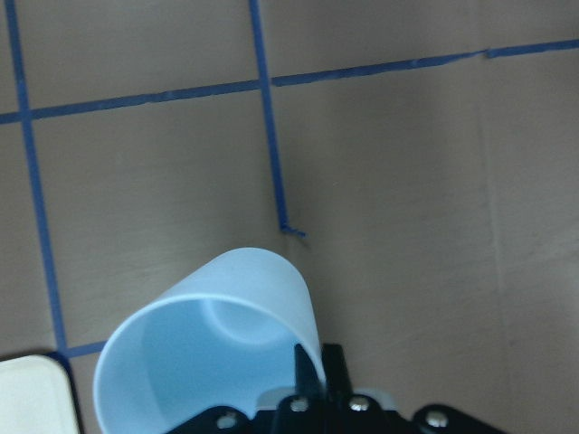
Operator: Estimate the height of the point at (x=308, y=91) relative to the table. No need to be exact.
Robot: Its height is 0 millimeters.
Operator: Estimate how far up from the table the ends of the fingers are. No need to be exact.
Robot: I'd estimate 293 millimeters.
